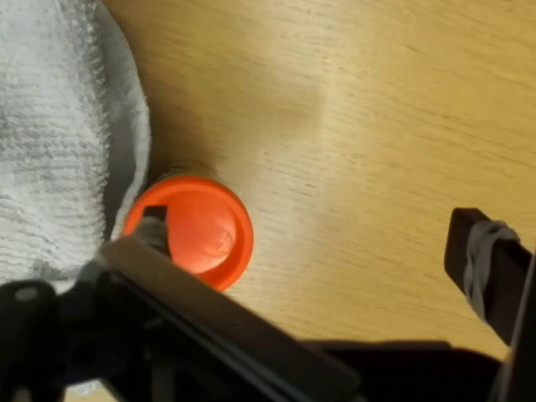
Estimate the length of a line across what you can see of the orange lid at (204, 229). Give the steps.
Actual span ≈ 4.8 cm
Edge pixels: (143, 194), (250, 255)
Span in pixels = √((250 − 143)² + (255 − 194)²) = 123 px
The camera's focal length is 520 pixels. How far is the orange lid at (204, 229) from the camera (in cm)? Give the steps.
Distance from the camera = focal length × actual span / span in pixels = 520 × 4.8 / 123 = 20.3 cm
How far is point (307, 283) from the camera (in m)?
0.274
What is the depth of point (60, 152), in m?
0.219
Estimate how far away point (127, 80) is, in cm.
23.2
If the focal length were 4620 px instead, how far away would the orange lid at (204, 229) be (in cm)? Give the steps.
Distance from the camera = focal length × actual span / span in pixels = 4620 × 4.8 / 123 = 180.3 cm
